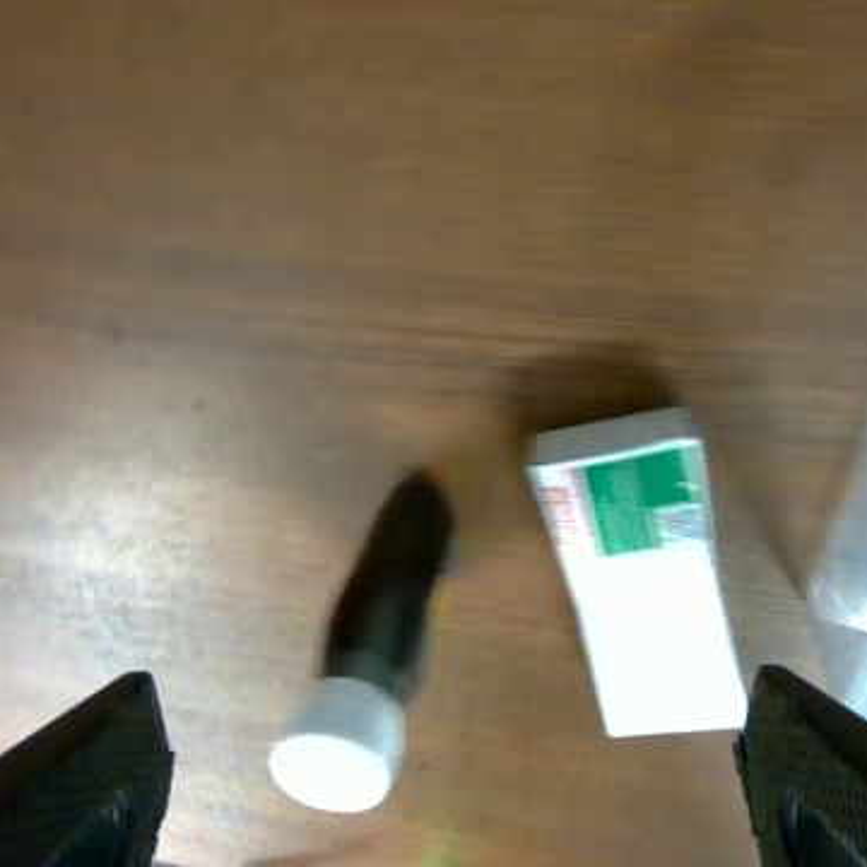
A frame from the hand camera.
[request] how far are the fingertips from the white-and-green box near column 639, row 567, in mm?
[reply] 171 mm
[request] remaining fingertip advance to the dark bottle near column 376, row 639, in mm?
[reply] 105 mm
[request] How far do I shift left or right to line up with the dark bottle near column 376, row 639, in mm?
[reply] left 24 mm
